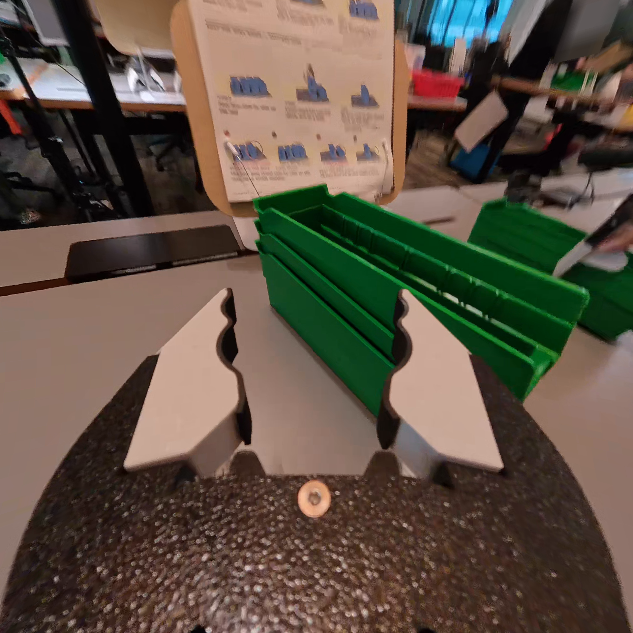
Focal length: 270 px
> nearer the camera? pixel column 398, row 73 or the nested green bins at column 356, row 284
the nested green bins at column 356, row 284
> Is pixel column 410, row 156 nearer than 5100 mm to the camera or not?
yes
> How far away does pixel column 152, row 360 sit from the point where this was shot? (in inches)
about 3.4 in
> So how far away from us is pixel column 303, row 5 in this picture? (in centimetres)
about 33.8 cm
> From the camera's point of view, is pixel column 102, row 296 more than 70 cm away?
no
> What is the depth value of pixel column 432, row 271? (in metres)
about 0.261 m
